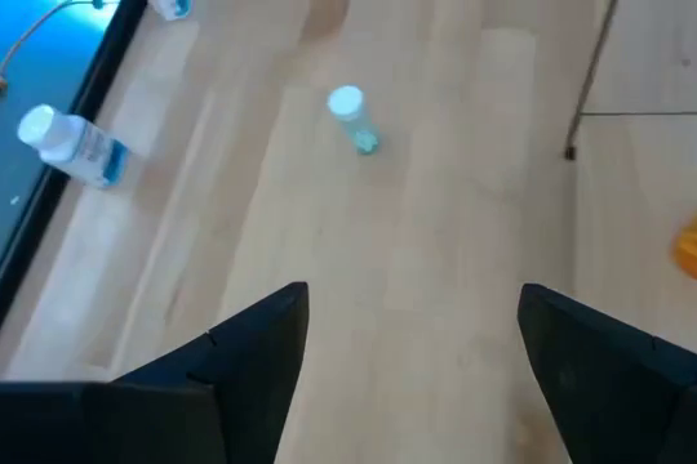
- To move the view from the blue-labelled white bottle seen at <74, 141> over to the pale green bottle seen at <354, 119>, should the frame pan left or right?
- right
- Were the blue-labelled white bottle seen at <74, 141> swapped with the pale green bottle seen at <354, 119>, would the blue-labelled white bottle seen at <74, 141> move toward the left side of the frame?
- no
